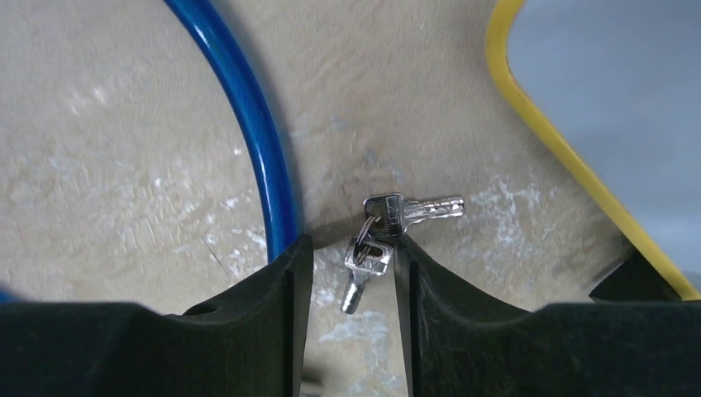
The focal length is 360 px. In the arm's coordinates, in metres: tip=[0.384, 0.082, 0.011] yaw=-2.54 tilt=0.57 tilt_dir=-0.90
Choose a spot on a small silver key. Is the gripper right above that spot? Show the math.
Small silver key: at (400, 212)
Where the gripper would land: (353, 240)
Gap right in the picture ≈ 0.019 m
Gap up in the picture ≈ 0.012 m
Picture right, in the arm's axes = (cos(yaw), sin(yaw)) = (cos(-2.54), sin(-2.54)) = (-0.824, -0.566)
Picture up, in the arm's axes = (-sin(yaw), cos(yaw)) = (0.566, -0.824)
Move = gap right × picture right + gap up × picture up = 0.019 × (-0.824, -0.566) + 0.012 × (0.566, -0.824) = (-0.009, -0.021) m
New position = tip + move = (0.384, 0.082) + (-0.009, -0.021) = (0.375, 0.061) m
Distance to move = √((-0.009)² + (-0.021)²) = 0.023 m
Lined up (within 0.02 m)? 0.023 ≥ 0.02, so no
